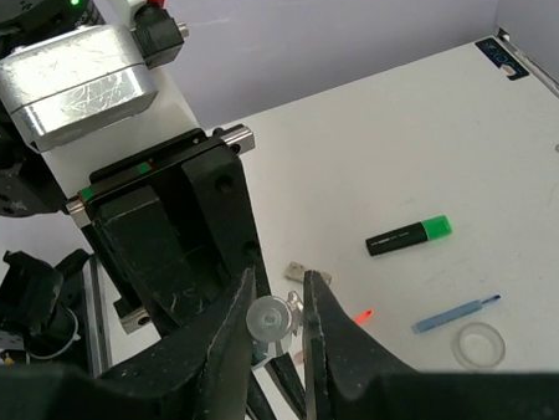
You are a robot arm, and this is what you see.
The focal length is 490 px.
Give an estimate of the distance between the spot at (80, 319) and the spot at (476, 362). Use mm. 469
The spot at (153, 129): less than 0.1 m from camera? Nope.
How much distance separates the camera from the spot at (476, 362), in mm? 500
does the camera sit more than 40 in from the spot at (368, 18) Nope.
